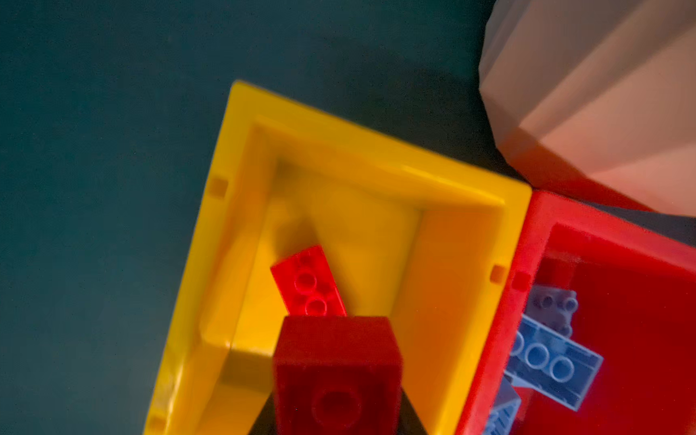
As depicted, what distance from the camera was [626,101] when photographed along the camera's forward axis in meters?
0.091

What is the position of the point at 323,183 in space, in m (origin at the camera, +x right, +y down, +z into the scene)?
(-0.016, -0.019, 0.174)

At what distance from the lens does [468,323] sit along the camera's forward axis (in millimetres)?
113

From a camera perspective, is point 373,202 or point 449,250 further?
point 373,202

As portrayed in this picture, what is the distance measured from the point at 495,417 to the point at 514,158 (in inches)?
5.59

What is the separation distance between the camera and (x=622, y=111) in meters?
0.093

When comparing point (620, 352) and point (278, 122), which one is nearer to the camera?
point (278, 122)

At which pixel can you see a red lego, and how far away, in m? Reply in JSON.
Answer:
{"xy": [336, 357], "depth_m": 0.062}

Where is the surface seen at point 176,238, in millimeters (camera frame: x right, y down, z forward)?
(-111, 13, 167)

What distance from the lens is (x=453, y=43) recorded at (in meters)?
0.184

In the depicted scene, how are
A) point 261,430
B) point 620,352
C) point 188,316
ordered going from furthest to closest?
point 620,352
point 188,316
point 261,430

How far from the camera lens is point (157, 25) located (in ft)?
0.527

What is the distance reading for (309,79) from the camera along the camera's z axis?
174 mm

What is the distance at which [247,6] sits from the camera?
167 mm

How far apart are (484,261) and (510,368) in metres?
0.082

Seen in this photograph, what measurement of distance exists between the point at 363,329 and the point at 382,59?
0.163 metres

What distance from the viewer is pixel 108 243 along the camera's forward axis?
162mm

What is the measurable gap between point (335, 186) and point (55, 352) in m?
0.209
